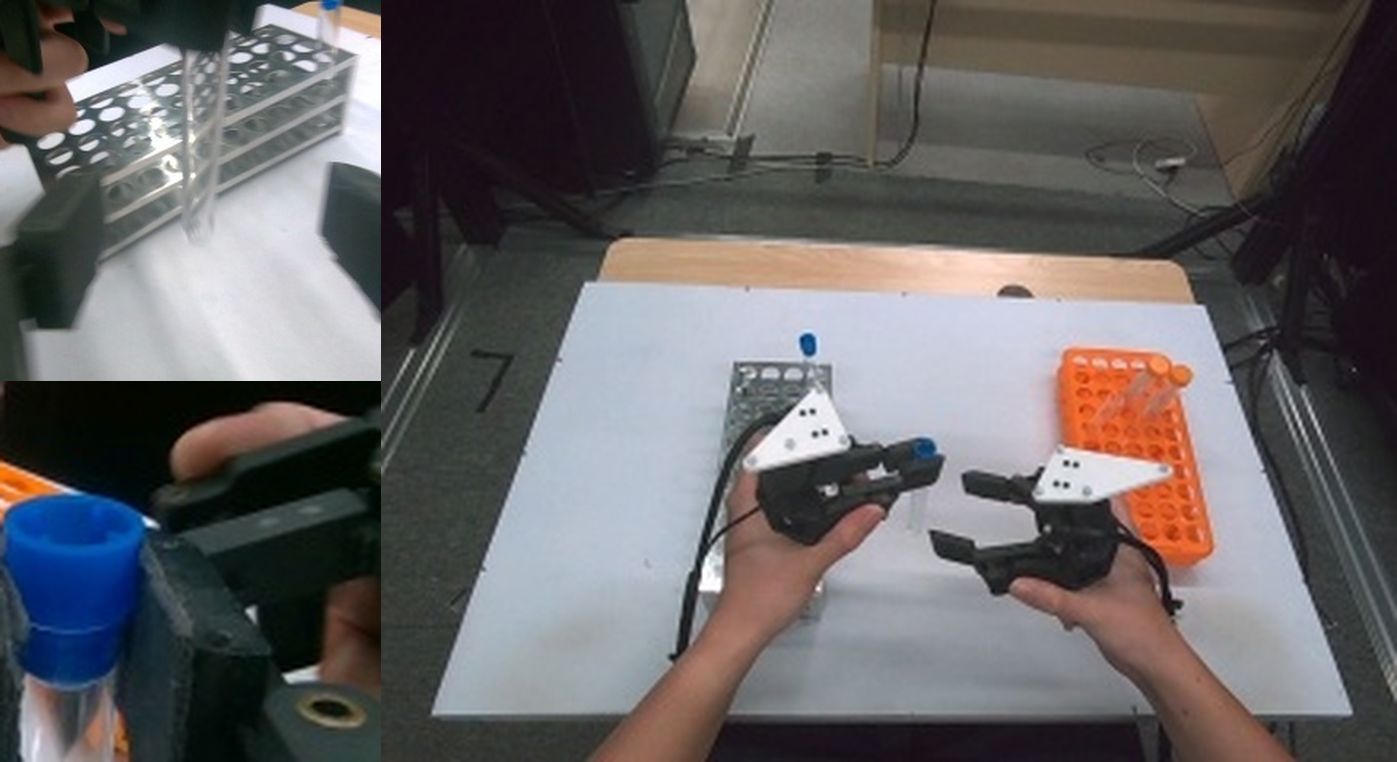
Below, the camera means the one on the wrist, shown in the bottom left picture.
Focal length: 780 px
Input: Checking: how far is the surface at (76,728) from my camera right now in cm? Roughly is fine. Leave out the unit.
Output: 11
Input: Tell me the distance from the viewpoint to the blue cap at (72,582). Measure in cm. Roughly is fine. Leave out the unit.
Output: 10
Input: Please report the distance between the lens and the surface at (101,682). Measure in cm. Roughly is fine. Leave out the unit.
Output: 10
